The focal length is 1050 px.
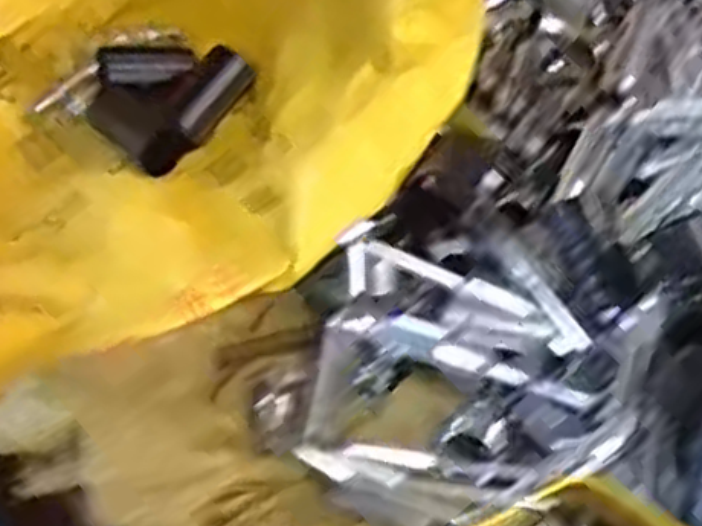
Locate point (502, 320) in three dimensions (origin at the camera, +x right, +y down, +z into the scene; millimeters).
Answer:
(78, 30, 543)

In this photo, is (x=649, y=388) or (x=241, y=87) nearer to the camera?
(x=649, y=388)

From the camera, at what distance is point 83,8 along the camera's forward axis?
0.604 m

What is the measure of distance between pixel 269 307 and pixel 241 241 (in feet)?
0.127

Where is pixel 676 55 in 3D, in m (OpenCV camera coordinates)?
(0.195, -0.124, 0.641)

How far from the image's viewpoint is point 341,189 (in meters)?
0.552

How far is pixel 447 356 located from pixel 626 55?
0.235 metres

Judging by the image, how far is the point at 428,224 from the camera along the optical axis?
631 millimetres

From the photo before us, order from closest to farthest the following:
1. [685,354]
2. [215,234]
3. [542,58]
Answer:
[685,354] < [215,234] < [542,58]

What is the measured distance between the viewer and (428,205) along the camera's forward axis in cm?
62.4

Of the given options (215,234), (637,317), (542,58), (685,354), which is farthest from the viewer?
(542,58)

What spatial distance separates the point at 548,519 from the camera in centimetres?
46.1

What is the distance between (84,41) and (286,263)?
0.216 metres

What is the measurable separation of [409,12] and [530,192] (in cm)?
12.4

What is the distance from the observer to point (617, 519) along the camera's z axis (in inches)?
17.91

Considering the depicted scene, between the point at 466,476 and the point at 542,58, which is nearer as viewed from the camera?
the point at 466,476

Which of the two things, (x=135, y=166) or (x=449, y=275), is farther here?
(x=135, y=166)

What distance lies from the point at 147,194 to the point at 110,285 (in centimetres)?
7.5

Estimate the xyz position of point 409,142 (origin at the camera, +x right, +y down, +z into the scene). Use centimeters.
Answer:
(3.1, -6.4, 56.5)

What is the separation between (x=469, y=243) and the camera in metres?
0.579

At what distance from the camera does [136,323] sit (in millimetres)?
523

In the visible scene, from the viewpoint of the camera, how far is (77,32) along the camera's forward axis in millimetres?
635
